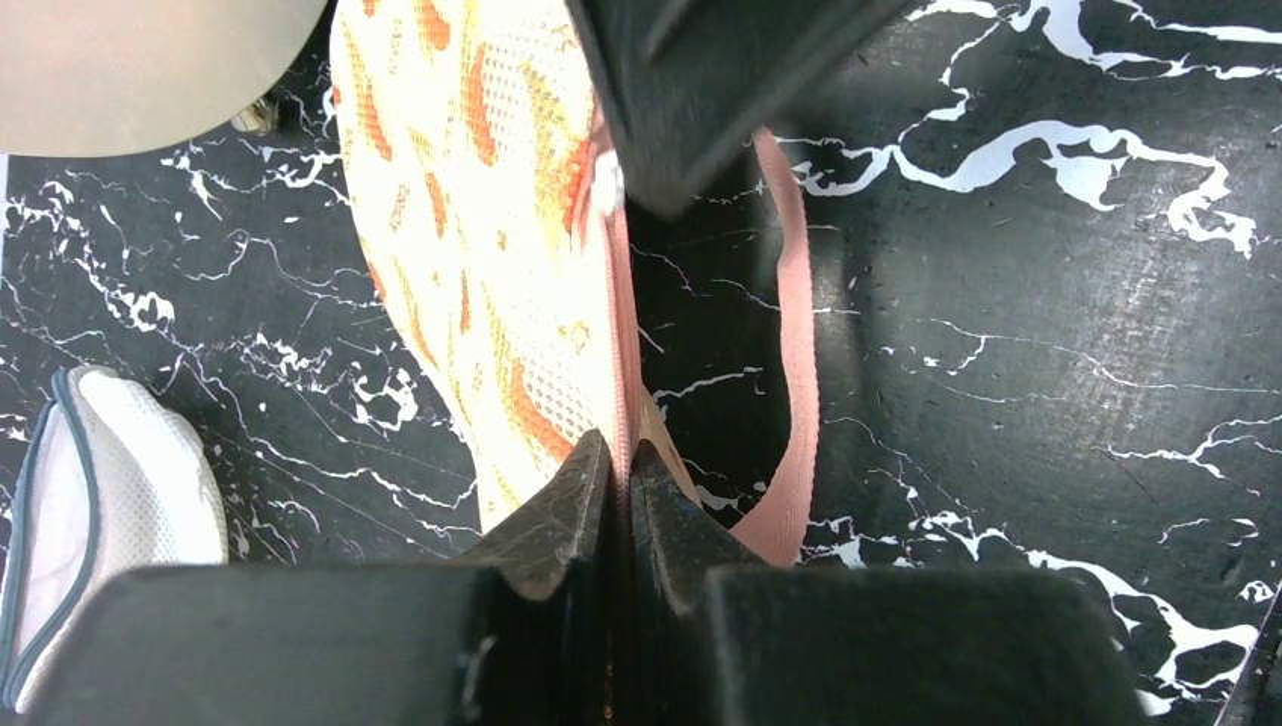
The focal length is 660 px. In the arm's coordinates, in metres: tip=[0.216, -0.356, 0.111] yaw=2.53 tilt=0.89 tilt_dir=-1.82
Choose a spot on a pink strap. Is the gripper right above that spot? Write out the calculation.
Pink strap: pixel (767, 530)
Where the gripper would land: (734, 404)
Gap right in the picture: about 0.015 m
Gap up in the picture: about -0.042 m
Picture right, in the arm's axes = (cos(yaw), sin(yaw)) = (cos(2.53), sin(2.53)) = (-0.819, 0.574)
Picture up, in the arm's axes = (-sin(yaw), cos(yaw)) = (-0.574, -0.819)
Move = gap right * picture right + gap up * picture up = 0.015 * (-0.819, 0.574) + (-0.042) * (-0.574, -0.819) = (0.012, 0.043) m
Target = tip + move = (0.216, -0.356) + (0.012, 0.043) = (0.228, -0.313) m
Length of the move = sqrt(0.012^2 + 0.043^2) = 0.045 m
Lined up (within 0.02 m)? 0.045 >= 0.02, so no
